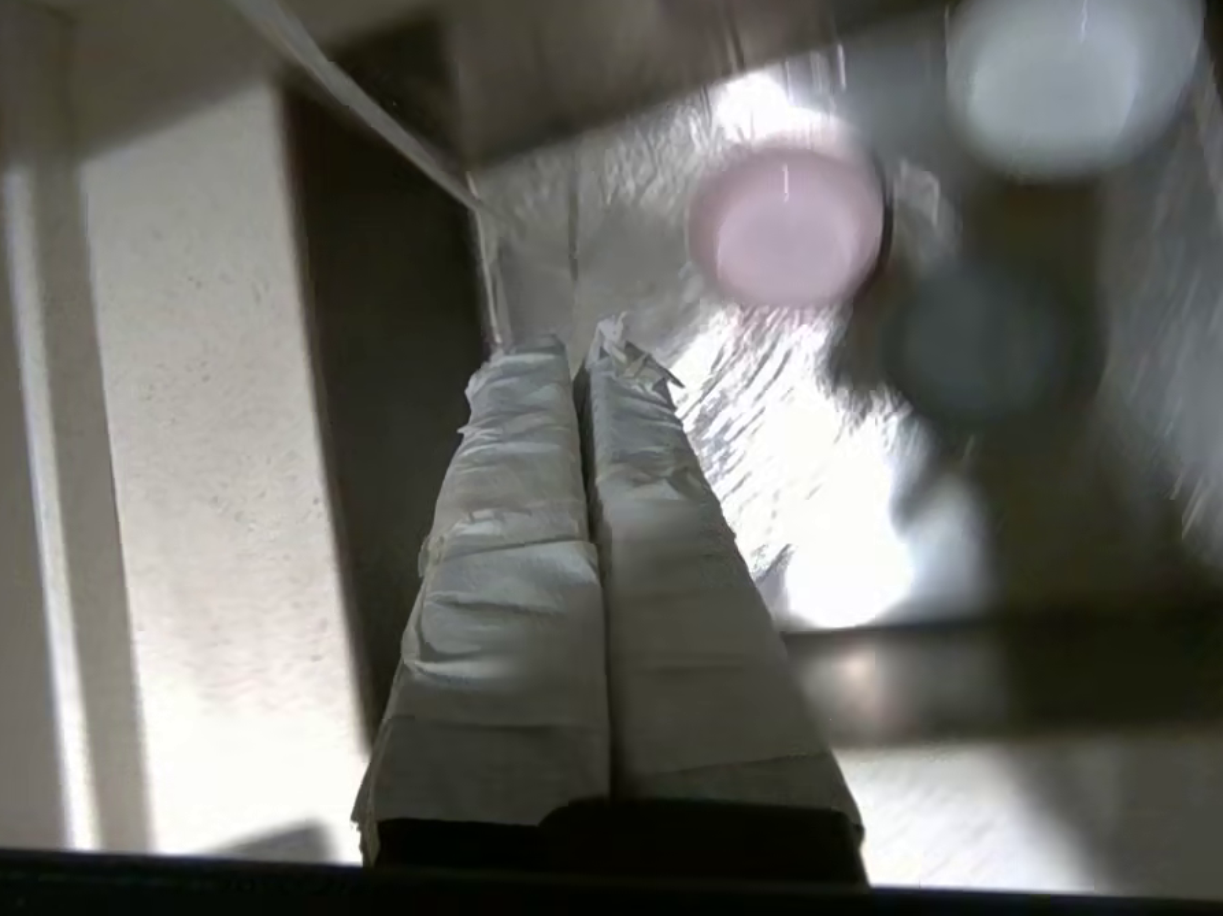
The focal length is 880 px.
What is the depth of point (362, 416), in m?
0.514
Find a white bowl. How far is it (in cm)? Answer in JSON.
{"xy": [1079, 17], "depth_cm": 49.7}
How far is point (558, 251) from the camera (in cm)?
65.9
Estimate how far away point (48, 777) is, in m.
0.493
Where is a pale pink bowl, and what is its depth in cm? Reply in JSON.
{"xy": [788, 208], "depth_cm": 58.5}
